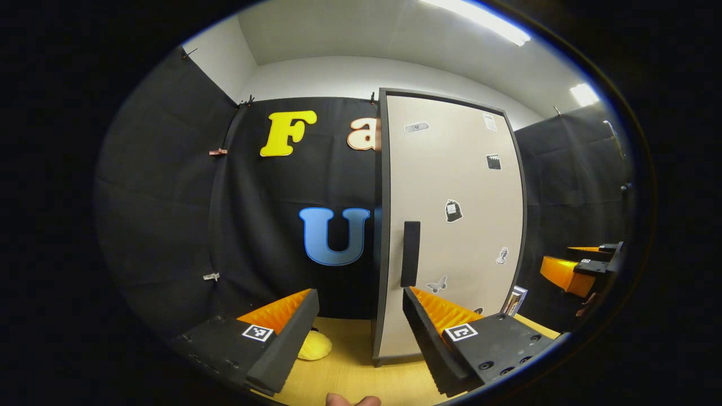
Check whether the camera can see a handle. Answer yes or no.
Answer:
yes
